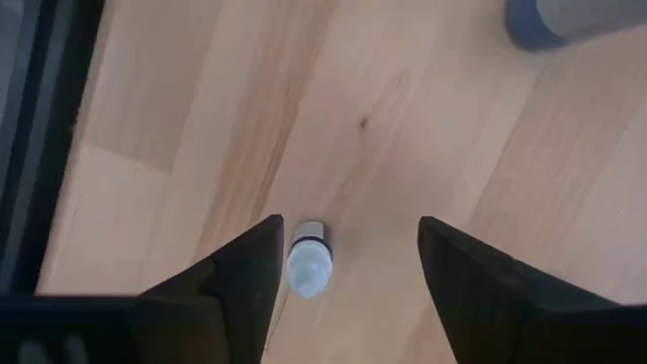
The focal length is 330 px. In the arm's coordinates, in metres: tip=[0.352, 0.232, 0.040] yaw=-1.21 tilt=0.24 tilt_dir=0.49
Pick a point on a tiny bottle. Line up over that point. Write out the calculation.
Tiny bottle: at (307, 265)
Spot straight below the gripper: (347, 208)
Error right in the image ≈ -0.016 m
Error up in the image ≈ -0.013 m
Image right, in the arm's axes = (cos(yaw), sin(yaw)) = (cos(-1.21), sin(-1.21)) = (0.353, -0.936)
Image up, in the arm's axes = (-sin(yaw), cos(yaw)) = (0.936, 0.353)
Move = error right × image right + error up × image up = -0.016 × (0.353, -0.936) + (-0.013) × (0.936, 0.353) = (-0.018, 0.010) m
Target = tip + move = (0.352, 0.232) + (-0.018, 0.010) = (0.334, 0.242) m
Distance to move = √((-0.018)² + 0.010²) = 0.021 m
Lined up to begin with (within 0.02 m)? 0.021 ≥ 0.02, so no
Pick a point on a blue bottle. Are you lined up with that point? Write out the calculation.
Blue bottle: at (577, 20)
Spot straight below the gripper: (347, 208)
Error right in the image ≈ 0.077 m
Error up in the image ≈ 0.073 m
Image right, in the arm's axes = (cos(yaw), sin(yaw)) = (cos(-1.21), sin(-1.21)) = (0.353, -0.936)
Image up, in the arm's axes = (-sin(yaw), cos(yaw)) = (0.936, 0.353)
Move = error right × image right + error up × image up = 0.077 × (0.353, -0.936) + 0.073 × (0.936, 0.353) = (0.096, -0.046) m
Target = tip + move = (0.352, 0.232) + (0.096, -0.046) = (0.448, 0.186) m
Distance to move = √(0.096² + (-0.046)²) = 0.106 m
Lined up (within 0.02 m)? 0.106 ≥ 0.02, so no
